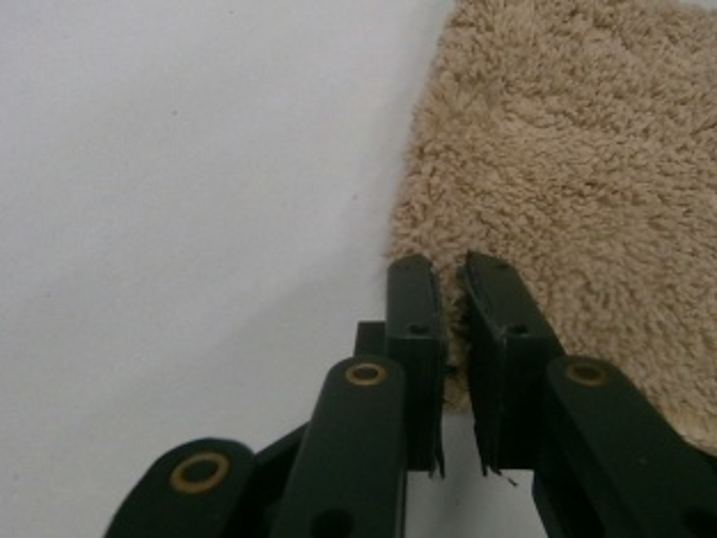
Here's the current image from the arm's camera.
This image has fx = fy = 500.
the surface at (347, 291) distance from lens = 4.7 in
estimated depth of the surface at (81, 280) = 4.7 in
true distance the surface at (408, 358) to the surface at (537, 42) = 3.8 in
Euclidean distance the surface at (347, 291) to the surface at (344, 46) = 3.1 in
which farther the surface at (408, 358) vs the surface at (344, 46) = the surface at (344, 46)
